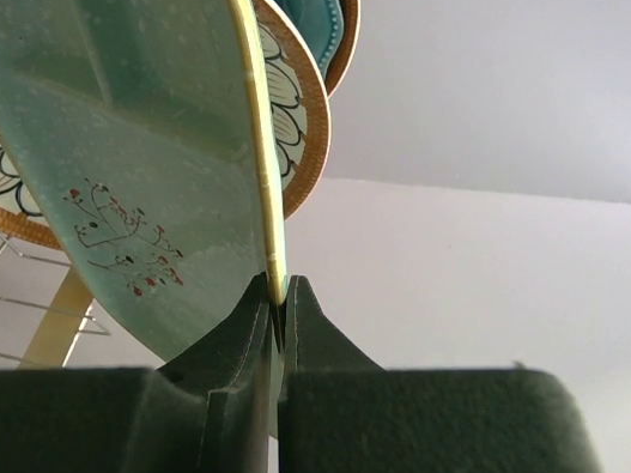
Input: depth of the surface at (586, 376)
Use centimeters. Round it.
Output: It's roughly 42cm from the lens.
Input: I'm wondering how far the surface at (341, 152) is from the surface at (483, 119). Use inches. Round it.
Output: Straight line: 7in.
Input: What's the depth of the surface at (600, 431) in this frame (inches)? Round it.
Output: 15in, roughly.
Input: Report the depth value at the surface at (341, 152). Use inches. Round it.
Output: 26in from the camera.
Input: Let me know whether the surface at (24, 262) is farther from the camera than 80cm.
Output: Nope
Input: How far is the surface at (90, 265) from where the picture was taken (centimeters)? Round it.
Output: Depth: 22cm.
